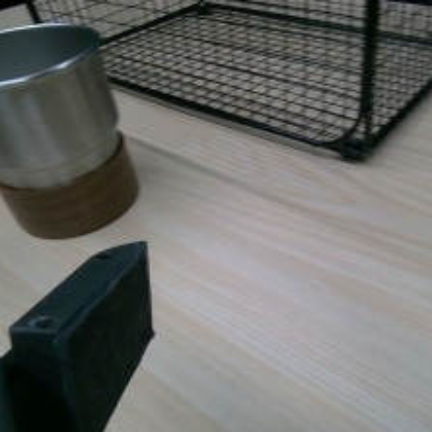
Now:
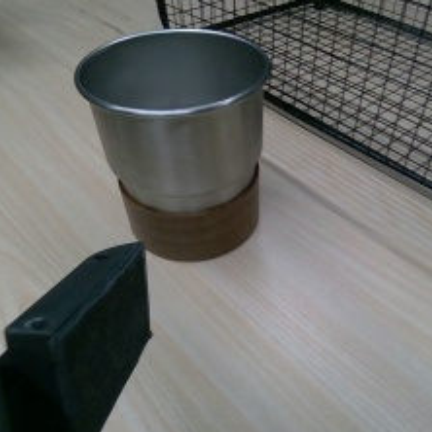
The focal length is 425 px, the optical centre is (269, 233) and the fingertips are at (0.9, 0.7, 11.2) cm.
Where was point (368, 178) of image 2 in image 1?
[241, 142]
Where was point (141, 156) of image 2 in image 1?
out of view
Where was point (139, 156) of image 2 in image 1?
out of view
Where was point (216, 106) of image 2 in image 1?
[52, 70]
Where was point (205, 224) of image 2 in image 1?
[76, 196]
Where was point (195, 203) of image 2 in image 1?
[62, 175]
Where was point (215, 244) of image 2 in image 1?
[92, 215]
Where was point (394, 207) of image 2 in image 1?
[264, 161]
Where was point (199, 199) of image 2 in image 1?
[64, 170]
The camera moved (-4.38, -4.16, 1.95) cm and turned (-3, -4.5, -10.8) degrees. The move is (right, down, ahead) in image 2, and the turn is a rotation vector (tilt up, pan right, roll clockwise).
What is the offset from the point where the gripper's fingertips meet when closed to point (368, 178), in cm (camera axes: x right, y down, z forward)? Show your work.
In image 1: (241, 142)
Lens distortion: small
Without the rotation = (241, 142) rotated by (3, 4.5, 10.8) degrees = (294, 118)
Shift in x = 294 - 368 = -74 px
Pixels from centre = 294 - 269 = 25 px
Depth = (focal length · move right - pixels from centre · move ahead) / shift = (425 · (-4.38) - 25 · 1.95) / (-74) = (-1861.5 - 48.75) / (-74) = -1910.25 / (-74) = 25.8 cm
Right of the camera = (x - centre x) · depth / focal length = (368 - 269) · 25.8 / 425 = 6.0 cm
Down from the camera = (y - centre y) · depth / focal length = (178 - 233) · 25.8 / 425 = -3.3 cm
From the fingertips = (right, down, depth) - fingertips = (6.0, -3.3, 25.8) - (0.9, 0.7, 11.2) = (5.1, -4.0, 14.6) cm
If I closed now, would that point be between the fingertips? no
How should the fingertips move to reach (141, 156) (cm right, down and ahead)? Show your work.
In image 1: out of view, so can't triangulate
Depth ≈ 16.5 cm
Right of the camera = (x - centre x) · depth / focal length = (141 - 269) · 16.5 / 425 = -5.0 cm
Down from the camera = (y - centre y) · depth / focal length = (156 - 233) · 16.5 / 425 = -3.0 cm
From the fingertips = (right, down, depth) - fingertips = (-5.0, -3.0, 16.5) - (0.9, 0.7, 11.2) = (-5.9, -3.7, 5.3) cm
If I closed now, would that point be between the fingertips? no
